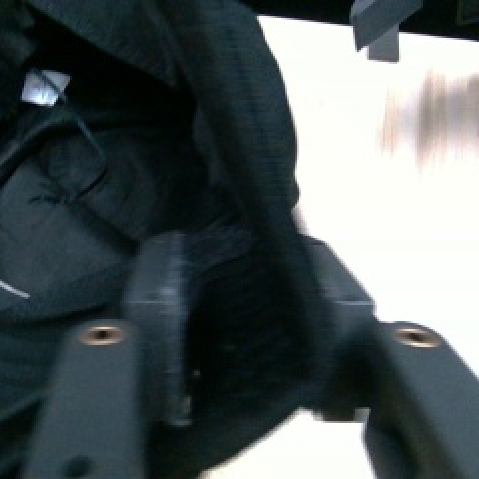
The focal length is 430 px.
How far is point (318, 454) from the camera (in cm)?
16.3
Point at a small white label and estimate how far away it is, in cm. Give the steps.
Pixel: (42, 88)
Edge pixels: (25, 82), (62, 92)
Size in pixels = √((62 − 25)² + (92 − 82)²) = 38 px
True size ≈ 2.3 cm
Distance from the camera = focal length × true size ÷ size in pixels = 430 × 2.3 ÷ 38 = 26.0 cm
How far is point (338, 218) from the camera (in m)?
0.226
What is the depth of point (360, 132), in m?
0.262
